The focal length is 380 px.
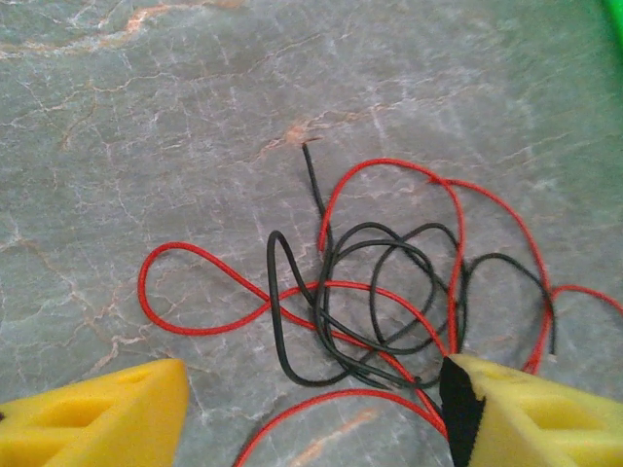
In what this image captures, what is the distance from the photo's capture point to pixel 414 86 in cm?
28.2

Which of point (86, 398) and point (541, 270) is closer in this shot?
point (86, 398)

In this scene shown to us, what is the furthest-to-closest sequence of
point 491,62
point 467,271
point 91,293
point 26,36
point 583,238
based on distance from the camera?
point 491,62 > point 583,238 > point 467,271 > point 26,36 > point 91,293

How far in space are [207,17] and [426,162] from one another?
6.78 inches

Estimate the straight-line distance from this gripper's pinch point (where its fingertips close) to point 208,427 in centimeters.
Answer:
11.3

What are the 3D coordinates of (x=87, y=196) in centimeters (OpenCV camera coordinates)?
(-10.9, -1.9, 18.9)

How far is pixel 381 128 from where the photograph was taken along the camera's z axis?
0.857 feet

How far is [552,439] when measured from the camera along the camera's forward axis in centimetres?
5.7

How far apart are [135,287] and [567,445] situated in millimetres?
177

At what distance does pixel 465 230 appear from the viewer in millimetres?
261

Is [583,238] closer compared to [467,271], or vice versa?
[467,271]

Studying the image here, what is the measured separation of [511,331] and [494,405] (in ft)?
0.701

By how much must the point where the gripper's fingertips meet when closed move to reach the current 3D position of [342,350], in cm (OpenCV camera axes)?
(1.8, 2.9, 11.7)

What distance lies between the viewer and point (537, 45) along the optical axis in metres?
0.348

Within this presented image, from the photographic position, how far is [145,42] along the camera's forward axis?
22.2cm

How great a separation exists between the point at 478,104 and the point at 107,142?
265 mm

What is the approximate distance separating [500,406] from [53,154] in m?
0.214

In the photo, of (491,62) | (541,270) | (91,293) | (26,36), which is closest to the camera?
(91,293)

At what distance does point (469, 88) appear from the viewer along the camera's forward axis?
0.302m

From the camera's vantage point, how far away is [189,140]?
0.703ft

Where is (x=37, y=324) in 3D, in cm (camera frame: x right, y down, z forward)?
(-12.0, 4.0, 16.8)

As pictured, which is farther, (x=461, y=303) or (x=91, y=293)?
(x=461, y=303)

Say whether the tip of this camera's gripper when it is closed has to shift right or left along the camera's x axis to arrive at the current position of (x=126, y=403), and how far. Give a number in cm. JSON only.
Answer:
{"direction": "left", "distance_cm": 3.4}

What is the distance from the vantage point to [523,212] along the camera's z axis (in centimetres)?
28.4

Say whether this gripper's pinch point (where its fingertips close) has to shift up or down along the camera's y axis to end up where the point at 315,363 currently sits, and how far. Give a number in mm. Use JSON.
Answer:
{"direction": "down", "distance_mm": 34}

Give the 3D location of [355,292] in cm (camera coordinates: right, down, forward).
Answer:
(2.8, 3.4, 22.2)
